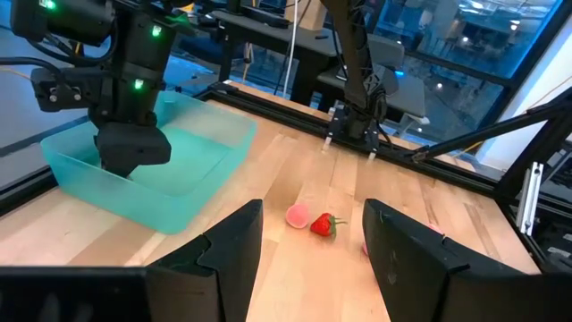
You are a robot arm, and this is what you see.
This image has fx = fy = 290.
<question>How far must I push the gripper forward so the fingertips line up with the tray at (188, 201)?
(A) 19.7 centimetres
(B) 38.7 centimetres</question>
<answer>(A) 19.7 centimetres</answer>
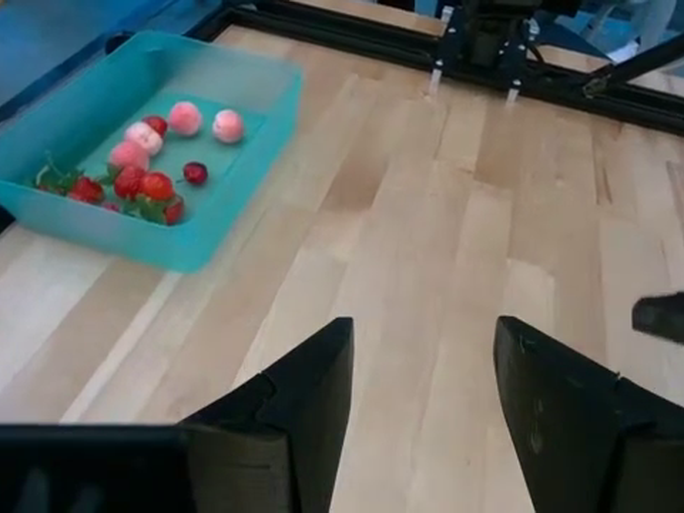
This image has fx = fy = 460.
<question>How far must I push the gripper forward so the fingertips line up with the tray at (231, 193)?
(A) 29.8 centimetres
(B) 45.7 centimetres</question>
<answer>(A) 29.8 centimetres</answer>
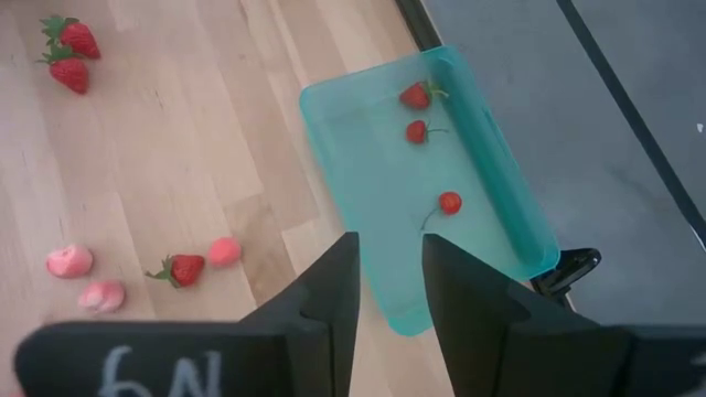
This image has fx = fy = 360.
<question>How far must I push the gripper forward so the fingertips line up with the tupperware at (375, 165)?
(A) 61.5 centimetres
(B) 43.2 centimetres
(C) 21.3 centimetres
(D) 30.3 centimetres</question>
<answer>(D) 30.3 centimetres</answer>
